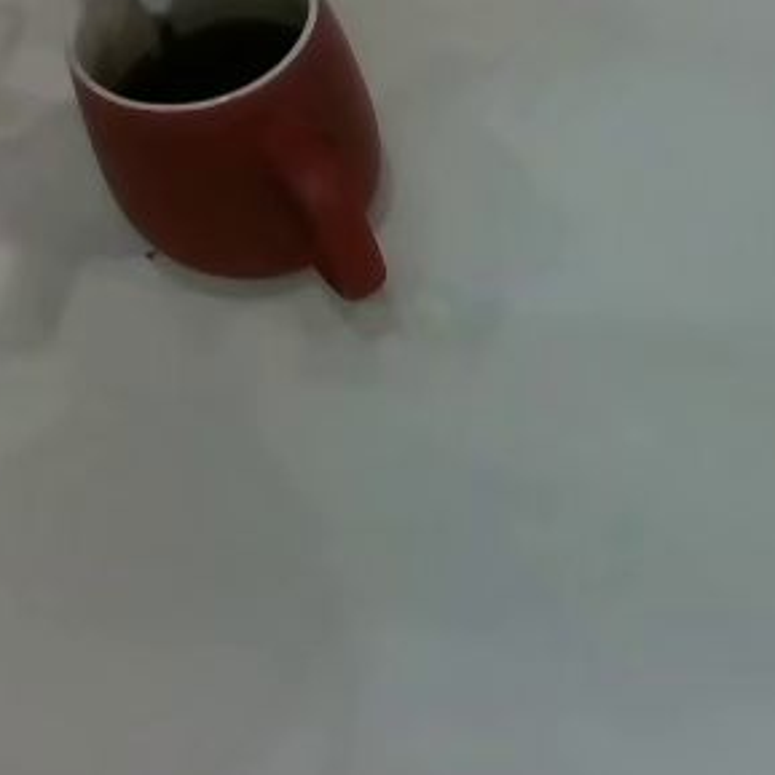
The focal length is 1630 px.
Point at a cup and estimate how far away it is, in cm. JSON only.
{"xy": [229, 159], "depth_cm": 53.6}
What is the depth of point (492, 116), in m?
0.628
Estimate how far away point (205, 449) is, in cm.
55.8
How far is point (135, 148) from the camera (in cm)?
53.4
